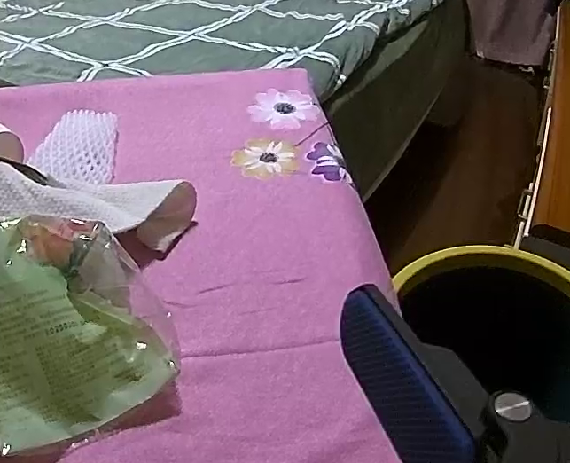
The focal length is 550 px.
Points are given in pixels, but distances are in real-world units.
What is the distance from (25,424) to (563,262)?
0.731 metres

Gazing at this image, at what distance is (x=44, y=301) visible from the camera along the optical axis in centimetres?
27.6

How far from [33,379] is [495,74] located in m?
2.961

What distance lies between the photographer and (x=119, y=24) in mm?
1440

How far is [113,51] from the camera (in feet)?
4.057

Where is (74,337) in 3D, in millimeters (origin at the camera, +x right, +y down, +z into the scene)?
(-111, 60, 279)

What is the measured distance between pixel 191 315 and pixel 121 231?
0.080m

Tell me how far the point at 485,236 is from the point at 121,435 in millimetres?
1632

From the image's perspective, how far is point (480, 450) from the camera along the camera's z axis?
82 millimetres

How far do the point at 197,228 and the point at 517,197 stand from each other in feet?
5.714

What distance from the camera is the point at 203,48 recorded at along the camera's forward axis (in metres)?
1.232

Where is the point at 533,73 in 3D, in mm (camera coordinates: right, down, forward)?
(1438, -777, 2739)

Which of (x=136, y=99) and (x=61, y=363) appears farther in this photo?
(x=136, y=99)

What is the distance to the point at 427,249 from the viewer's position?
65.41 inches

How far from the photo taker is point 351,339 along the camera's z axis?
0.124m

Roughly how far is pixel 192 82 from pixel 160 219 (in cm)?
25.6

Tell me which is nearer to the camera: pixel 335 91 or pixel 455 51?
pixel 335 91

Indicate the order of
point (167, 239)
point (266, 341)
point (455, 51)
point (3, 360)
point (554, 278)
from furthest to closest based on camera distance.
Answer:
point (455, 51) → point (554, 278) → point (167, 239) → point (266, 341) → point (3, 360)

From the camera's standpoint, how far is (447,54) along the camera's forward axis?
1.914 meters

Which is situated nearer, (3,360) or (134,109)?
(3,360)

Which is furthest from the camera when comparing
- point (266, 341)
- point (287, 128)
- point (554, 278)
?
point (287, 128)

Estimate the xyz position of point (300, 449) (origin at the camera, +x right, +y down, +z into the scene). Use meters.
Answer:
(0.015, 0.116, 0.279)

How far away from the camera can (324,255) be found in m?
0.407
